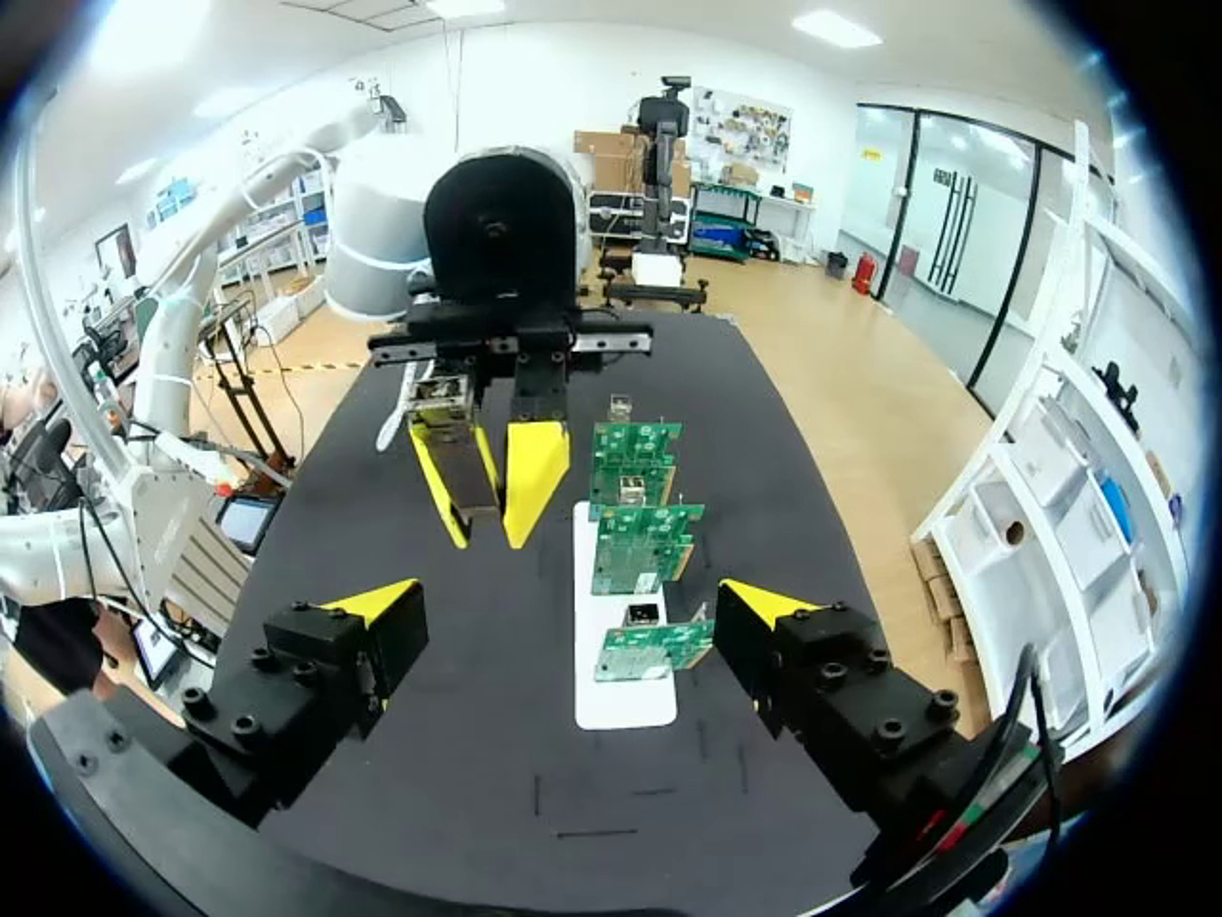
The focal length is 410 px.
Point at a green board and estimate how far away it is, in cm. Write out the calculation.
Location: (642, 549)
Opposite edges: (596, 549), (692, 549)
Size in pixels = 692 − 596 = 96 px
Physical size ≈ 6.8 cm
Depth = focal length × physical size / size in pixels = 410 × 6.8 / 96 = 29.0 cm
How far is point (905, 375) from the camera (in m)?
2.194
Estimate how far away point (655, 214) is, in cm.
224.2
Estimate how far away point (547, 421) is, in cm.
13.5
